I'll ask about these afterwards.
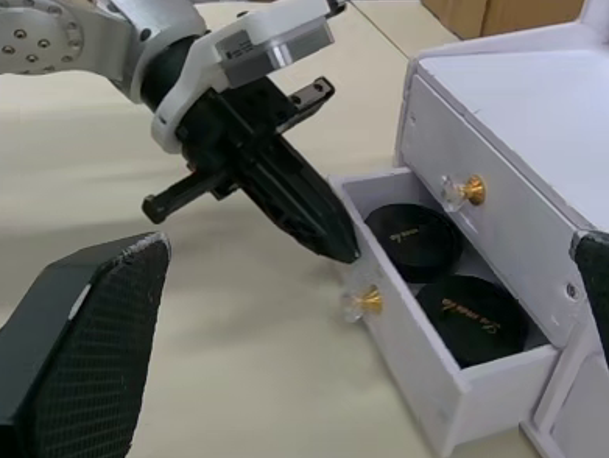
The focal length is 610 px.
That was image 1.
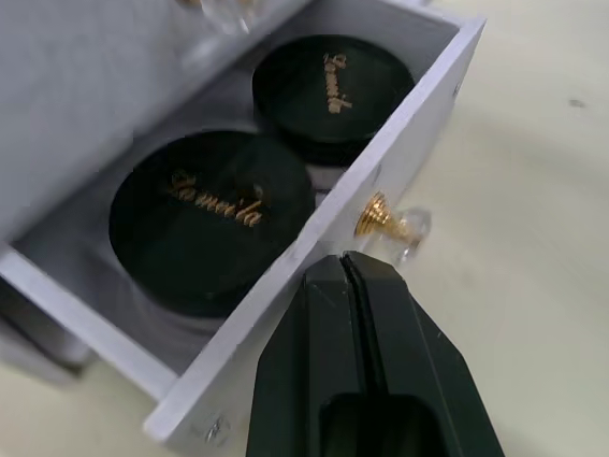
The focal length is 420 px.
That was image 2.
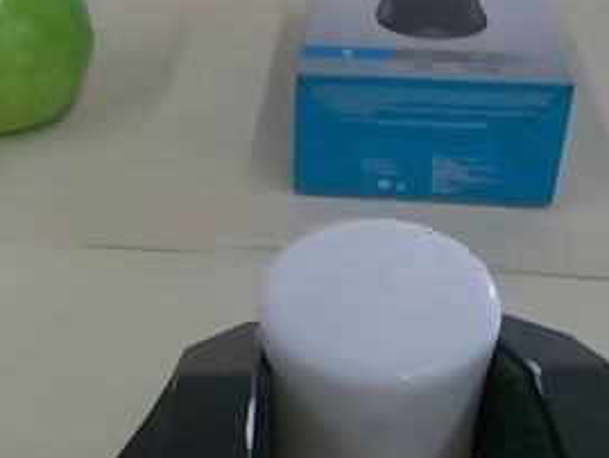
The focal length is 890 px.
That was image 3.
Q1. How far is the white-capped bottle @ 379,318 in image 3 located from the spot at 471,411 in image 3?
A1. 0.013 meters

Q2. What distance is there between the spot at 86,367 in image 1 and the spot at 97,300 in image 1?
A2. 0.008 meters

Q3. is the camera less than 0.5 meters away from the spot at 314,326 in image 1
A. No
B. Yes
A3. B.

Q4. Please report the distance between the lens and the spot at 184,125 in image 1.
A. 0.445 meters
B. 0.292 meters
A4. B.

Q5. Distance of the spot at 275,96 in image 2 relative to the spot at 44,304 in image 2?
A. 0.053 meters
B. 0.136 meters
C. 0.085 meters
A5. C.

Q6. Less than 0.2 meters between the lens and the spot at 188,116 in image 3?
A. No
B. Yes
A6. A.

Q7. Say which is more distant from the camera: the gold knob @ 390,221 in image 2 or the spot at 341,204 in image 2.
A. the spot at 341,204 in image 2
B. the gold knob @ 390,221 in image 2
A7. B.

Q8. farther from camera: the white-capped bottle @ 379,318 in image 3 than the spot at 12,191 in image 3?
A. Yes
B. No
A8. B.

